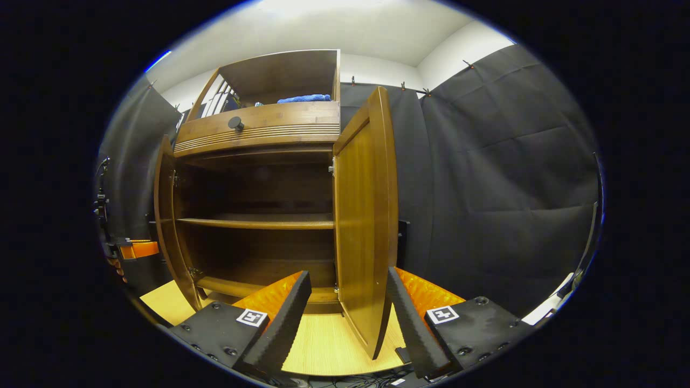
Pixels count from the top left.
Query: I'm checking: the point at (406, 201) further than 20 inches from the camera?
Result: yep
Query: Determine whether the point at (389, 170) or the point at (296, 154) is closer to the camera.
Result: the point at (389, 170)
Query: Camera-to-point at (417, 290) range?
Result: 3.7 inches
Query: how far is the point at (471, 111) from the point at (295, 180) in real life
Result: 40.2 inches
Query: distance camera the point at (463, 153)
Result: 29.6 inches
